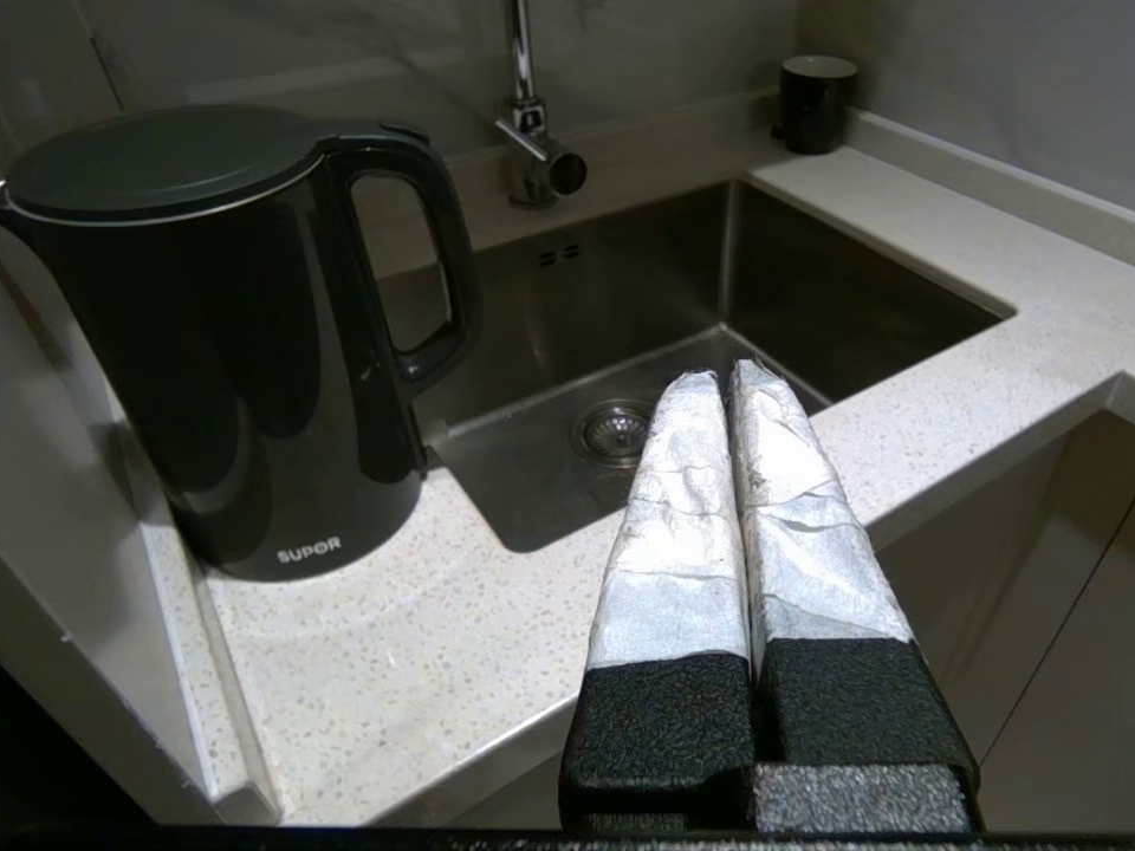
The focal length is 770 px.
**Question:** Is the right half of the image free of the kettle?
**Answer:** yes

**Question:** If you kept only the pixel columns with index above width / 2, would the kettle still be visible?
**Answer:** no

